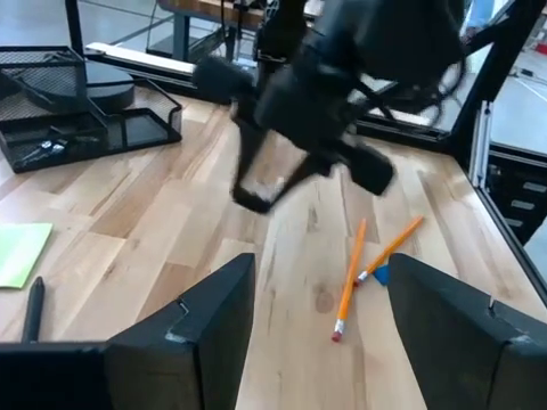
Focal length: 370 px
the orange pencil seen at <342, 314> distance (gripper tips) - 0.24m
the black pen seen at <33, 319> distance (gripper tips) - 0.27m
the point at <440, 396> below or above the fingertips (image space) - below
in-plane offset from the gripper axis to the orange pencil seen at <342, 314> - 0.03m right and 0.15m down
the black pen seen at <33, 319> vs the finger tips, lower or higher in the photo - lower
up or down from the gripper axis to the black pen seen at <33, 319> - down
